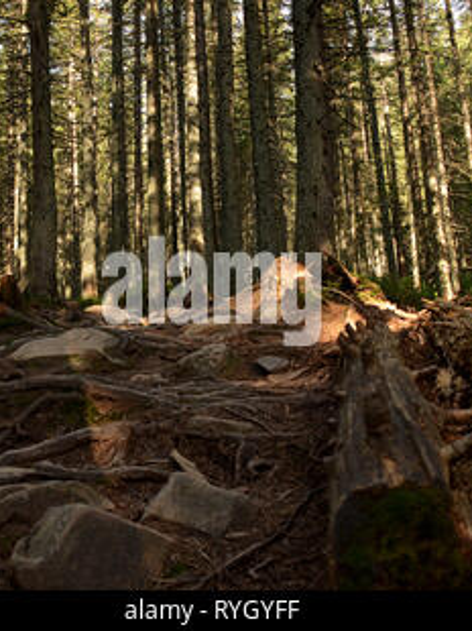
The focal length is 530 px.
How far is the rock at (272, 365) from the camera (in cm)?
589.1
